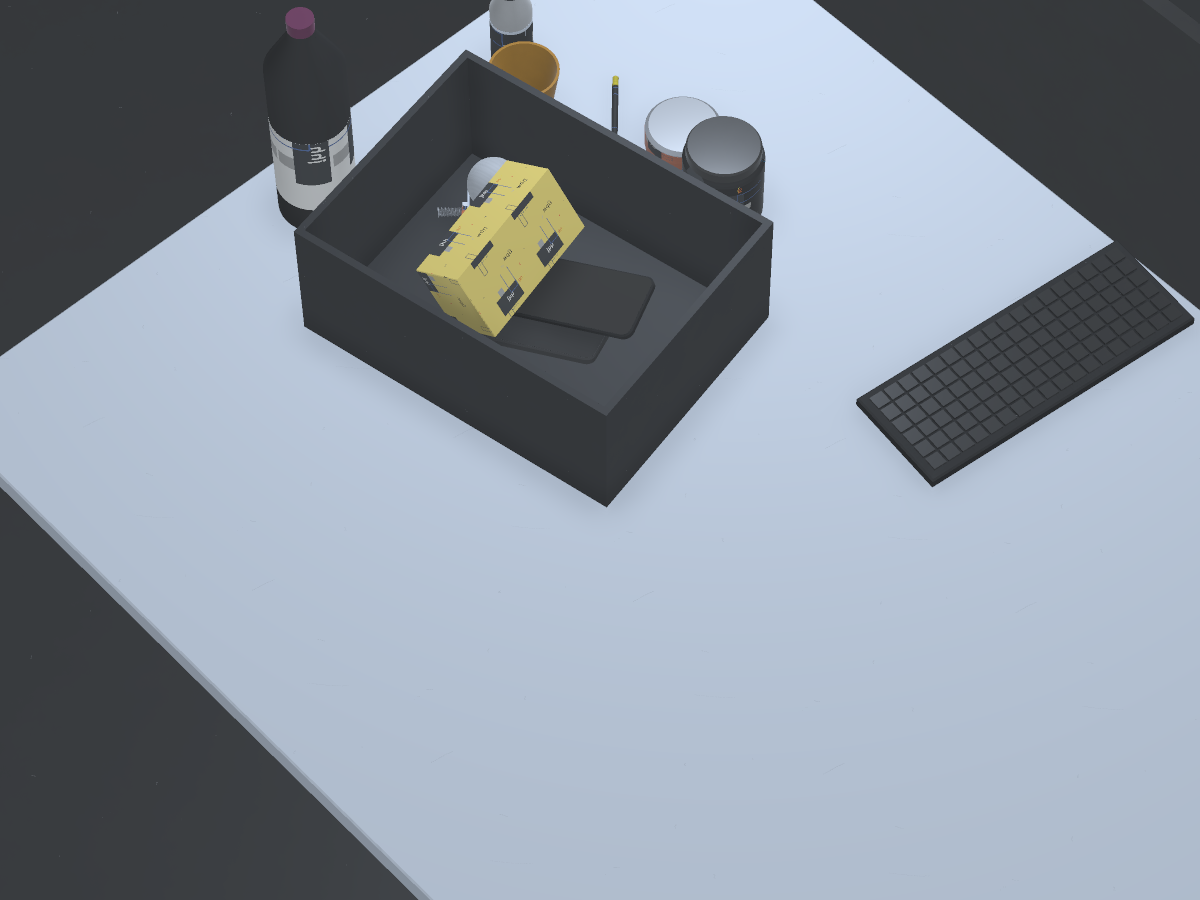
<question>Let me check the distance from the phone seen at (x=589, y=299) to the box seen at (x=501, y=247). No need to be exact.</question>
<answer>0.1 metres</answer>
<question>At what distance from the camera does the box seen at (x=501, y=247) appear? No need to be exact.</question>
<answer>4.2 metres</answer>
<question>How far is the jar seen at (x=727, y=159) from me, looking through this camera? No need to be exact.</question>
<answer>4.3 metres</answer>
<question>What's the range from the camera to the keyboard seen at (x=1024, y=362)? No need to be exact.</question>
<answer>4.3 metres</answer>
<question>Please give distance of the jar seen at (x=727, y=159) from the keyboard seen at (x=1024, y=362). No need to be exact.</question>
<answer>0.4 metres</answer>
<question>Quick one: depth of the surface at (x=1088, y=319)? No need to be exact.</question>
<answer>4.3 metres</answer>
